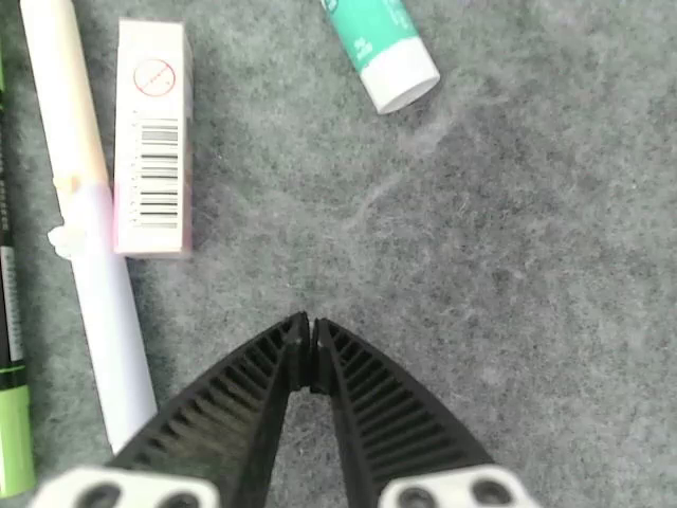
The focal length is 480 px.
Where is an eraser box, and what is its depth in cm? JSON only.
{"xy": [154, 137], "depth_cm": 13.8}
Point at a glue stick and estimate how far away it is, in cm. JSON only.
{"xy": [382, 43], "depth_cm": 14.6}
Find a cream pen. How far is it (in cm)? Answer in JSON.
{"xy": [86, 221], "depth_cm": 13.3}
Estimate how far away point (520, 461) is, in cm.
16.0
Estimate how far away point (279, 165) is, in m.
0.156
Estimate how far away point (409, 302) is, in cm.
15.9
